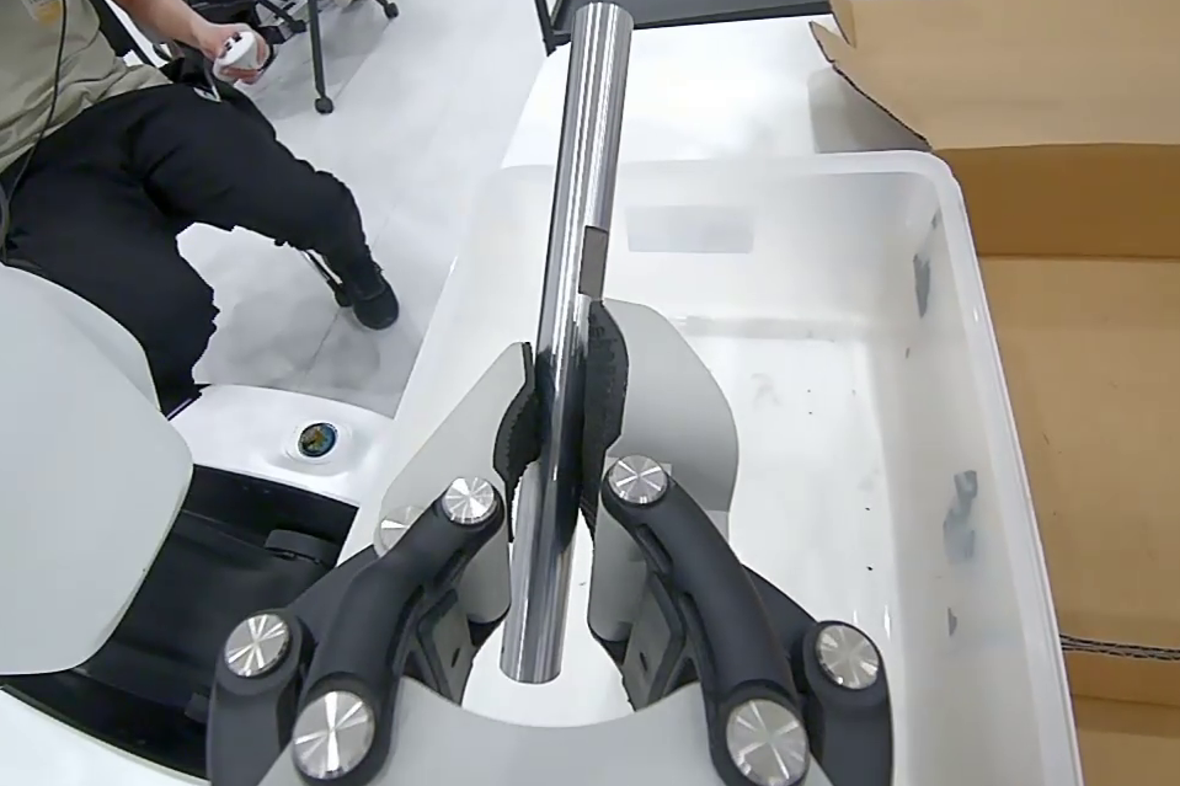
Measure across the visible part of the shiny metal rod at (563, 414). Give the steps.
True span ≈ 14.1 cm
Endpoints: (532, 682), (612, 5)
Span in the image = √((612 − 532)² + (682 − 5)²) = 682 px
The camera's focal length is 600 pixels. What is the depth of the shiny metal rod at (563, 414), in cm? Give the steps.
Distance from the camera = focal length × true span ÷ span in the image = 600 × 14.1 ÷ 682 = 12.4 cm
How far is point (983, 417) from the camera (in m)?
0.172
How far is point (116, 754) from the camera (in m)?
0.525
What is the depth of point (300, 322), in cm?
139.5
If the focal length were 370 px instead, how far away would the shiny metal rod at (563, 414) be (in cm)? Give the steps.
Distance from the camera = focal length × true span ÷ span in the image = 370 × 14.1 ÷ 682 = 7.6 cm
